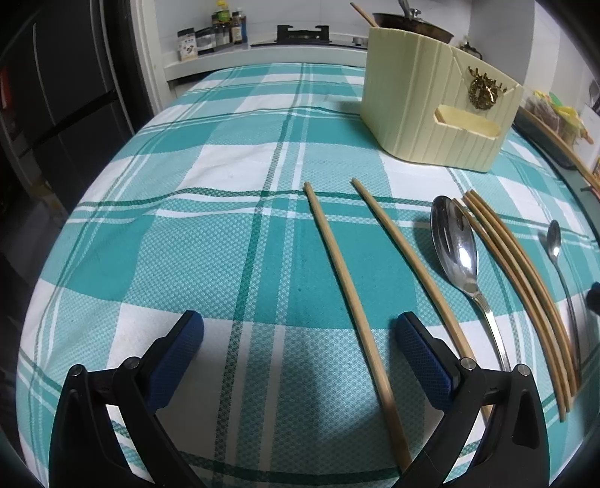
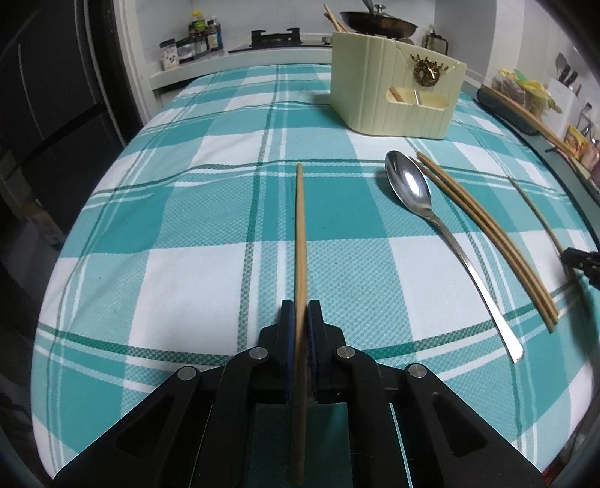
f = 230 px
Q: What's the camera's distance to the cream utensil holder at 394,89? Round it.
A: approximately 20 centimeters
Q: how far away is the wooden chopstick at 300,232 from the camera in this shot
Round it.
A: approximately 16 centimeters
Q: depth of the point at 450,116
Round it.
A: approximately 22 centimeters
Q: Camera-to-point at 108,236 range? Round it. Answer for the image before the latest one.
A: approximately 14 centimeters
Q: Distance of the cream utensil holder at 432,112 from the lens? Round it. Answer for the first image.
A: approximately 15 centimeters
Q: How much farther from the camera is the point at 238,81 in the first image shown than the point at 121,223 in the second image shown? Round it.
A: 21 centimeters
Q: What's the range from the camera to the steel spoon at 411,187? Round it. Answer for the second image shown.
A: approximately 17 centimeters
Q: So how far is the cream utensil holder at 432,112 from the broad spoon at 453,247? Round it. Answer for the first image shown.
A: approximately 12 centimeters
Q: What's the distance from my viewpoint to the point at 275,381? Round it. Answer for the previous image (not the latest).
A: approximately 9 centimeters
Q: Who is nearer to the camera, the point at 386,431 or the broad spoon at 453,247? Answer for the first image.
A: the point at 386,431
